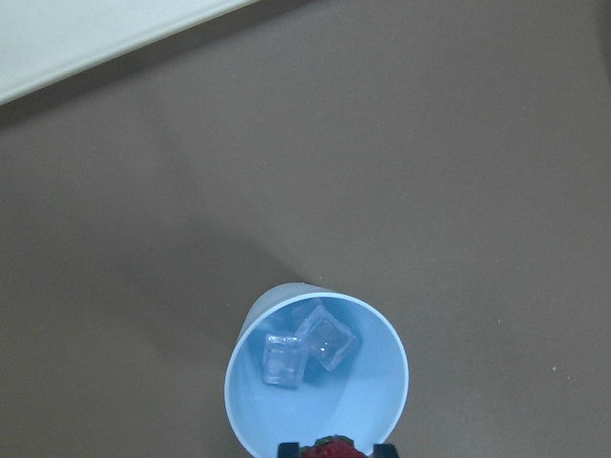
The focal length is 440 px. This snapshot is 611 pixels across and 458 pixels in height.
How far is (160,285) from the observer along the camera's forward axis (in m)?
0.25

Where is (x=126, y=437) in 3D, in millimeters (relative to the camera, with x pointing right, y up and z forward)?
(-101, -116, 250)

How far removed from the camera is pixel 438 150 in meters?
0.27

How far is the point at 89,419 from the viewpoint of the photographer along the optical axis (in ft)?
0.81

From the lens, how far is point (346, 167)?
263 mm

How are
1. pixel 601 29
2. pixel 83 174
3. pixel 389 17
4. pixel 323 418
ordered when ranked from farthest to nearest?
1. pixel 601 29
2. pixel 389 17
3. pixel 83 174
4. pixel 323 418

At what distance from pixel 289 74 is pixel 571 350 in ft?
0.84

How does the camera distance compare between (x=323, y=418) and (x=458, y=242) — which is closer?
(x=323, y=418)

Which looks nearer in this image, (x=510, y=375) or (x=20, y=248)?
(x=20, y=248)

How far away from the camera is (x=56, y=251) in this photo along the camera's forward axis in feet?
0.78

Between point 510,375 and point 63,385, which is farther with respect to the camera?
point 510,375

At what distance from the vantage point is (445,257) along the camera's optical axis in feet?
0.91

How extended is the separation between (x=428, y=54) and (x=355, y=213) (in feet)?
0.35

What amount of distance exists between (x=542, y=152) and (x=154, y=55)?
0.24 metres

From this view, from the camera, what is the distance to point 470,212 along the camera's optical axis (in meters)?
0.28

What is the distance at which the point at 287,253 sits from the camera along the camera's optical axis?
26.0cm

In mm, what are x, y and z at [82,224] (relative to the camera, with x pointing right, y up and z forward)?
(-121, 4, 240)

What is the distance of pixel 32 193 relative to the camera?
23.5 centimetres

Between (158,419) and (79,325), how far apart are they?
0.07 metres

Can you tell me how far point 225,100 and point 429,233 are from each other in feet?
0.47

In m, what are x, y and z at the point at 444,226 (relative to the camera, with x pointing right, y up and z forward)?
(0.086, 0.003, 0.276)

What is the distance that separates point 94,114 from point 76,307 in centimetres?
10.5

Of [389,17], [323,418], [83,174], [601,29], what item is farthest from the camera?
[601,29]
